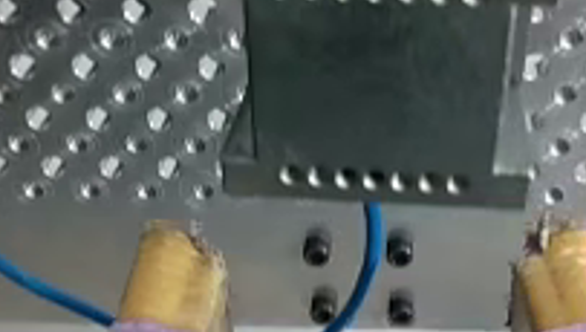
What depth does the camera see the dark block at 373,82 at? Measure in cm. Around 11.3 centimetres
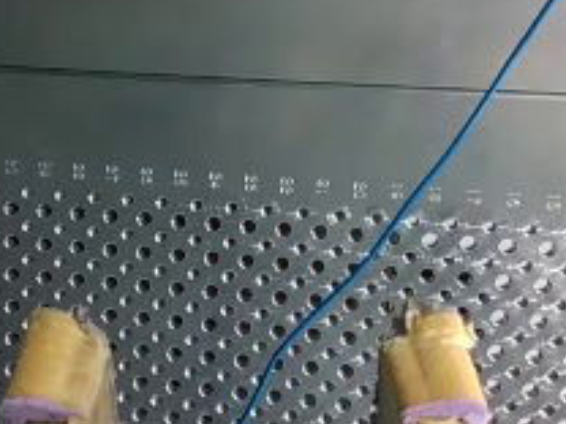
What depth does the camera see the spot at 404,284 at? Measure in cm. Around 45.3 centimetres
